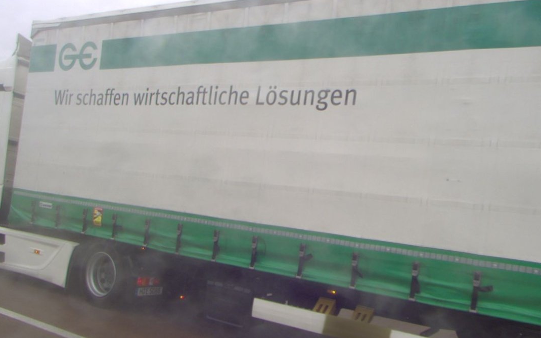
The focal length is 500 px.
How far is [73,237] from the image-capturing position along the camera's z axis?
7056 mm

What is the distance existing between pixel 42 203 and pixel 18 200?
814 mm

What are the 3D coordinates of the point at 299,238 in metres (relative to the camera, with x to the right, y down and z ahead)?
(0.31, 0.71, 5.20)

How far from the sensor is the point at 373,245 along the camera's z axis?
499cm

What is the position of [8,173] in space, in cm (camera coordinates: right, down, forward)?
(-418, 8, 812)

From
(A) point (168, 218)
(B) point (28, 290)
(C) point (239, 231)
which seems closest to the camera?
(C) point (239, 231)

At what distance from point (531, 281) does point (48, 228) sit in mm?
6291

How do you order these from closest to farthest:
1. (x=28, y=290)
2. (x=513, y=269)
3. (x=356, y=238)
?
1. (x=513, y=269)
2. (x=356, y=238)
3. (x=28, y=290)

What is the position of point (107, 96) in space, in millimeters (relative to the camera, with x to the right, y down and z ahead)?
(-2248, -947, 7084)

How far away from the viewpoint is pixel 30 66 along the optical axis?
325 inches

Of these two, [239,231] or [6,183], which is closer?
[239,231]

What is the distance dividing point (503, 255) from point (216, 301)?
3435mm

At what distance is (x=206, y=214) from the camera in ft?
19.4

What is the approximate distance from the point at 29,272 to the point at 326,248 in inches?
191

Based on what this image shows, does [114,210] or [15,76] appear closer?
[114,210]

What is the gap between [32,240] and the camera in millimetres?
7590

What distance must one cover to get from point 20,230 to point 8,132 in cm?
159

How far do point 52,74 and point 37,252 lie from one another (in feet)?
8.82

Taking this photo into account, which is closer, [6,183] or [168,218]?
[168,218]

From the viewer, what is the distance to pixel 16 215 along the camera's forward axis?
7.88 metres

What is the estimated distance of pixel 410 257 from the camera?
15.5 ft

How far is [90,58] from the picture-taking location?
740 cm

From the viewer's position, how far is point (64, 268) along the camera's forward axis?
23.4ft
